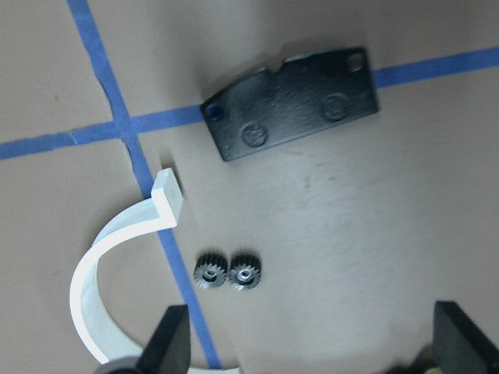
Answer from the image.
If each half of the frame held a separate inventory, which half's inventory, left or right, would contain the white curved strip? left
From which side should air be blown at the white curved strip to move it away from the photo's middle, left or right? right
